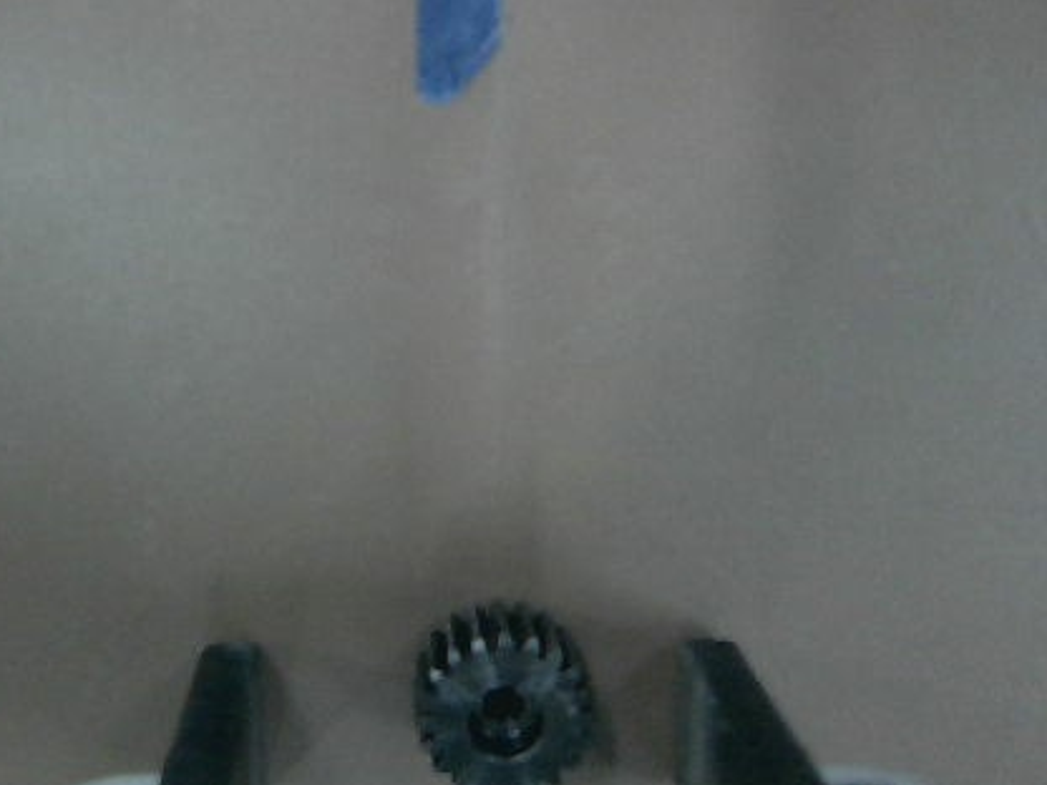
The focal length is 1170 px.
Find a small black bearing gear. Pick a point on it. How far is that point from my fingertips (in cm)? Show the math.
Where the fingertips would meet: pixel (467, 702), depth ≈ 16.0 cm
Small black bearing gear: pixel (502, 680), depth ≈ 14.3 cm
Forward = object depth − fingertip depth = 14.3 − 16.0 = -1.7 cm
Right of the fingertips ≈ 0.3 cm
Down from the fingertips ≈ -0.9 cm
Straight-line distance = √(forward² + right² + down²) = √((-1.7)² + 0.3² + (-0.9)²) = 1.9 cm
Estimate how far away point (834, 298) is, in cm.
14.5
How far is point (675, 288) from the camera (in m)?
0.144
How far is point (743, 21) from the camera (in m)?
0.140
